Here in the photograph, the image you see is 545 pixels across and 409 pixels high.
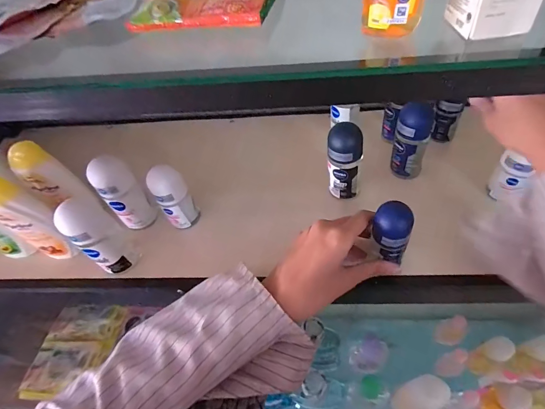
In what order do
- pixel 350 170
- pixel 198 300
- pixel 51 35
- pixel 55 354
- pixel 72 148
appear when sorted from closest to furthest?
pixel 51 35
pixel 198 300
pixel 350 170
pixel 72 148
pixel 55 354

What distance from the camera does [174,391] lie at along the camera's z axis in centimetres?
27.9

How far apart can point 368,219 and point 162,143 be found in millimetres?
403

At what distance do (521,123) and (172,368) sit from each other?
1.137 ft

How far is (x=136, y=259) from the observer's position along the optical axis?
0.389 m

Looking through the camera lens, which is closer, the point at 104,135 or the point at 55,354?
the point at 104,135

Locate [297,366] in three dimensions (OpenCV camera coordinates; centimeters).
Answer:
(2.4, 14.4, 29.8)

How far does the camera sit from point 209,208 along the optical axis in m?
0.687

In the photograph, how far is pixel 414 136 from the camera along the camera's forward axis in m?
0.344

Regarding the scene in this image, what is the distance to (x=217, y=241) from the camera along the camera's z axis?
0.717 meters

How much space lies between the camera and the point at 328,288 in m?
0.285

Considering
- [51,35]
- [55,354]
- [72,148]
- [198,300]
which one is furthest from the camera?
[55,354]

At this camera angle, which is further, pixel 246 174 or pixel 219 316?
pixel 246 174

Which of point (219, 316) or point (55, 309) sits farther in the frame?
point (55, 309)

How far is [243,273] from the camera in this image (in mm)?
316

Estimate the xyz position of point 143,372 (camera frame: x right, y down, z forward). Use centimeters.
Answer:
(-10.4, 13.6, 28.4)

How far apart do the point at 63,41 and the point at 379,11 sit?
0.237m

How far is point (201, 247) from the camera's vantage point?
705mm

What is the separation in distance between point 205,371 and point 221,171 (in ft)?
1.450

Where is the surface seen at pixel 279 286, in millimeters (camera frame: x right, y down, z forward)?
(7, 72, 290)

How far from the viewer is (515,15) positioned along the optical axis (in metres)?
0.166

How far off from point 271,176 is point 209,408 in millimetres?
480

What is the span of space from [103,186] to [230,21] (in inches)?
9.06
